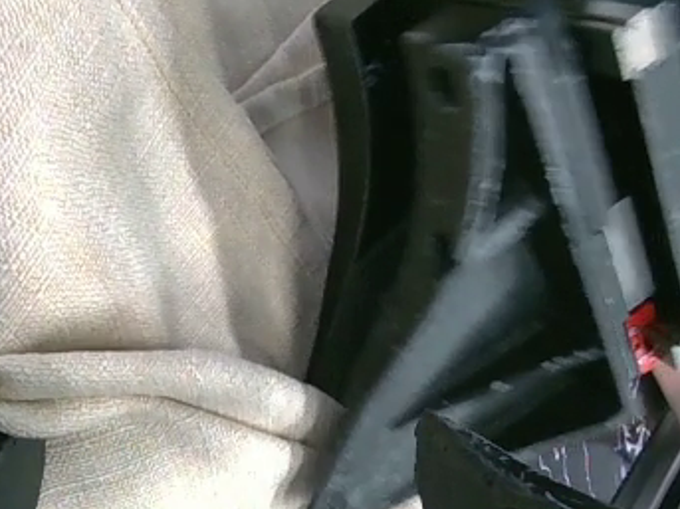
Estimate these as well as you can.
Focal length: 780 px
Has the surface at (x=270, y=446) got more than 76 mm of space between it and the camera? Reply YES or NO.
YES
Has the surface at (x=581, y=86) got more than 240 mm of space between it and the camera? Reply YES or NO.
NO
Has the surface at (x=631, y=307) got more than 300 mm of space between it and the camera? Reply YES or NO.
NO
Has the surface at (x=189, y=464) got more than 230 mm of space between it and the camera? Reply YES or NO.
NO
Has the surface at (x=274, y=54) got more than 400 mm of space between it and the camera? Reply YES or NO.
NO
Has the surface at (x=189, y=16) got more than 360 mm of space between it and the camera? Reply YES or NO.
NO
